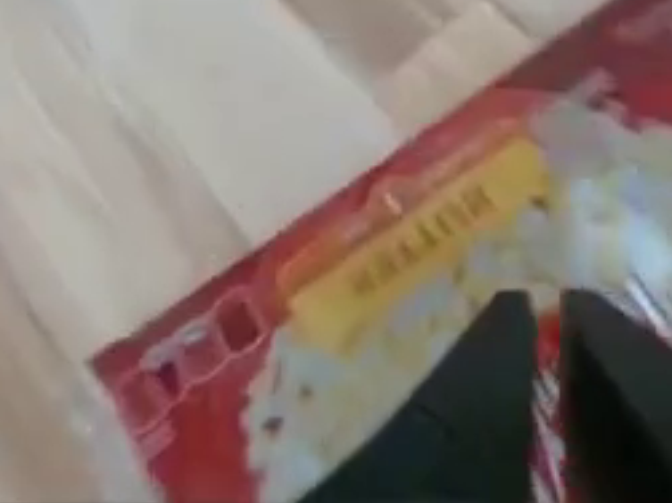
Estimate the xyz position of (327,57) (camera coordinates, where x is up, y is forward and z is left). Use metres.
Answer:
(0.048, 0.215, 0.001)

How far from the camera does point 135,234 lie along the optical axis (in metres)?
0.223

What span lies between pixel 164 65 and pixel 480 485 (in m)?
0.187

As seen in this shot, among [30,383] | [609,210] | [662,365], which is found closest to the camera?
[662,365]

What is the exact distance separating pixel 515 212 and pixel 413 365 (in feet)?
0.133

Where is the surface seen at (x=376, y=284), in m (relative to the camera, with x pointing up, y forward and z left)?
(-0.007, 0.200, -0.010)

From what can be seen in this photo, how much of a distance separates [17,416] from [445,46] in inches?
5.31

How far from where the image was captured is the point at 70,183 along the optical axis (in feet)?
0.759

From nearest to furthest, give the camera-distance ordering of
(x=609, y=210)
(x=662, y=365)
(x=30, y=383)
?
(x=662, y=365) < (x=609, y=210) < (x=30, y=383)

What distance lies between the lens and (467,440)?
6.8cm

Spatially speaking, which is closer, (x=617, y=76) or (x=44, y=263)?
(x=617, y=76)

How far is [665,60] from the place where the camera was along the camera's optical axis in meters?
0.187

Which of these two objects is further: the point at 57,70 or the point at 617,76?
the point at 57,70

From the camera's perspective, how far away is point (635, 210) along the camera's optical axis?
18.3 centimetres

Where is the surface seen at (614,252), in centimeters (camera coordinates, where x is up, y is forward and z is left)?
(0.0, 18.3, -6.1)

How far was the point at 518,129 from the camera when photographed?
19.5cm

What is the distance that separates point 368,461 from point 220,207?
156mm

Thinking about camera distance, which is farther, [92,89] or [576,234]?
[92,89]

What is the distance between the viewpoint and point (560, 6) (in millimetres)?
198

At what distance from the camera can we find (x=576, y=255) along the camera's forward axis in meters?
0.186

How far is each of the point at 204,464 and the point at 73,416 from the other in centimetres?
3.6

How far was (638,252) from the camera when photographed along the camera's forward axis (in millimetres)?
182

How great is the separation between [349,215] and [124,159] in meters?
0.062
